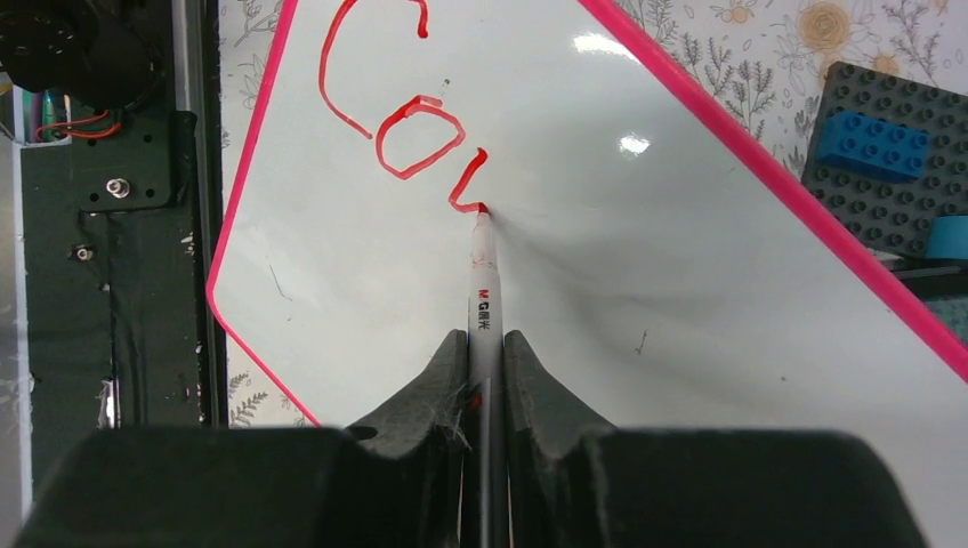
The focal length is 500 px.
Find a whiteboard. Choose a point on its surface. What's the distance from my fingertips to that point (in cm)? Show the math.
Where the fingertips would meet: at (486, 340), depth: about 14.9 cm
Whiteboard: at (707, 308), depth: about 16.0 cm
Forward = object depth - fingertip depth = 16.0 - 14.9 = 1.1 cm
Right of the fingertips: about 7.2 cm
Down from the fingertips: about -0.9 cm
Distance = sqrt(forward^2 + right^2 + down^2) = sqrt(1.1^2 + 7.2^2 + (-0.9)^2) = 7.3 cm
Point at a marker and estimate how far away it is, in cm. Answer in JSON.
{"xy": [485, 467], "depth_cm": 10.3}
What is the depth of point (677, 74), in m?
0.132
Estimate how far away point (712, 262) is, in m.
0.152
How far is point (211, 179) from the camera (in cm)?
36.8
